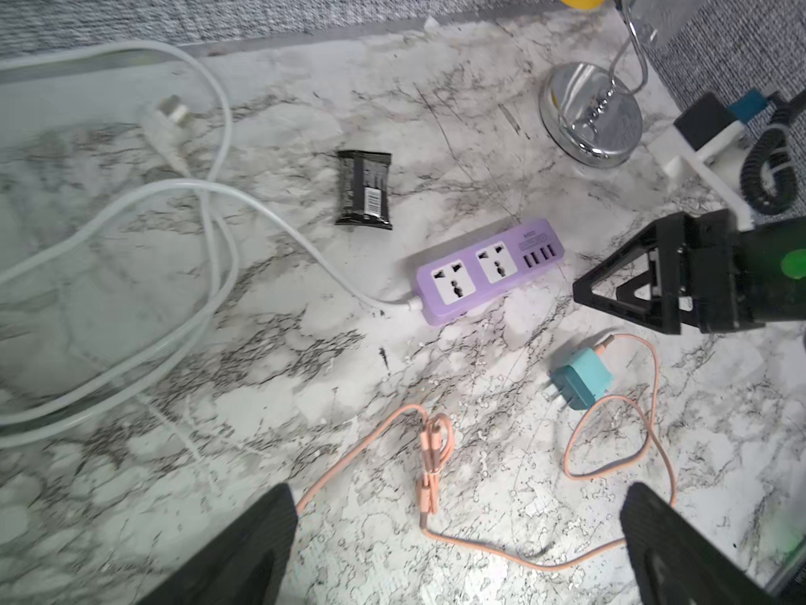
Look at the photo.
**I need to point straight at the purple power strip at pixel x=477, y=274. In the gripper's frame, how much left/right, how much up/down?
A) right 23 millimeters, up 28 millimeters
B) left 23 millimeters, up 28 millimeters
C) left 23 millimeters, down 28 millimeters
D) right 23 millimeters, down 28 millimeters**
D

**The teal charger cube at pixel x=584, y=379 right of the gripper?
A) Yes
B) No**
A

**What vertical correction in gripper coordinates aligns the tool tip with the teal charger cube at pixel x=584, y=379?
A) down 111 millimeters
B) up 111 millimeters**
A

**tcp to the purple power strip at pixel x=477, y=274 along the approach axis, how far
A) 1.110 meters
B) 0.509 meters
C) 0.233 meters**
C

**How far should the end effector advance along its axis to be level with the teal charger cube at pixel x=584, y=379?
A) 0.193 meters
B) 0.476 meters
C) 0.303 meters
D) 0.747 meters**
A

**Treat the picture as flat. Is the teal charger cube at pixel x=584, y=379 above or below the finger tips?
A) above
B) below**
A

